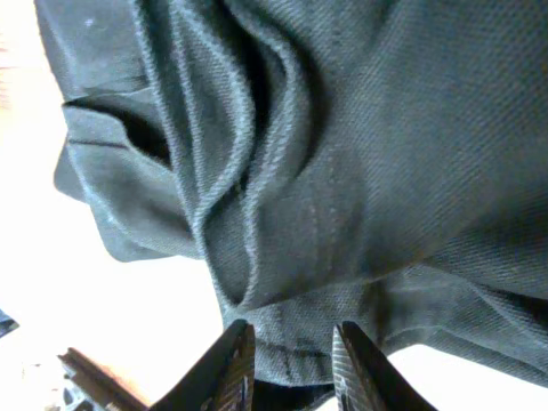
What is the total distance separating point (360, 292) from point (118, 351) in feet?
1.152

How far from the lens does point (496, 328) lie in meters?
0.121

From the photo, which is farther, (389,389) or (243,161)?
(243,161)

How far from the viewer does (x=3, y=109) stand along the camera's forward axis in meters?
0.312

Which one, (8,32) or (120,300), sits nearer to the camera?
(8,32)

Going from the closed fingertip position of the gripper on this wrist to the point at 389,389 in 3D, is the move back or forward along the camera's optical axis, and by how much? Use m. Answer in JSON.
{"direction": "back", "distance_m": 0.037}

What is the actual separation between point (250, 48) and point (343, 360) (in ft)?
0.262

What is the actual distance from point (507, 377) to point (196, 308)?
0.186 m

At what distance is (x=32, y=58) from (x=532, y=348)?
0.315 meters

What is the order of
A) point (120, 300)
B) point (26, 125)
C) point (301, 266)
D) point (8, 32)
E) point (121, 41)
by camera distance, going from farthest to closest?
point (120, 300) > point (26, 125) > point (8, 32) > point (121, 41) > point (301, 266)

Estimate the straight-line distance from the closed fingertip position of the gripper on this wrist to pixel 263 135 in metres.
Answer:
0.054

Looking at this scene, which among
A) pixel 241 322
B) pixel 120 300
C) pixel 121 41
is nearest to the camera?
pixel 241 322

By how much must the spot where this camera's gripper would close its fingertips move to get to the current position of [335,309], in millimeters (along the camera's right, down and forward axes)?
(16, 1, 29)

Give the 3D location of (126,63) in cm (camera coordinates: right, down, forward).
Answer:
(-5.6, -5.4, 14.2)

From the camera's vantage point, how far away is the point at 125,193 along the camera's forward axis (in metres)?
0.154

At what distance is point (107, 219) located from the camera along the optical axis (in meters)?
0.162

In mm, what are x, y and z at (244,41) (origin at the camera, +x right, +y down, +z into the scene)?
(-7, -43, 96)

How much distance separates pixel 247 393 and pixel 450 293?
8.0 cm

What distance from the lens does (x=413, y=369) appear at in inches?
6.39

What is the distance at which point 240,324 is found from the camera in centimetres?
8.7

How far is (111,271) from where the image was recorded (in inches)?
12.46

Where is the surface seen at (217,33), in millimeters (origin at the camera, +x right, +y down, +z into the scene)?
(-14, -43, 94)

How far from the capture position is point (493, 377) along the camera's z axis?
14.0 cm

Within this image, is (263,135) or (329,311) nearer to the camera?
(263,135)

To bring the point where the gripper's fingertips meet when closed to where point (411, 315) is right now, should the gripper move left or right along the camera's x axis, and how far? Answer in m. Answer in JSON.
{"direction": "right", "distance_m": 0.047}

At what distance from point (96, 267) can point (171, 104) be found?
268mm

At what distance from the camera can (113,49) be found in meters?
0.142
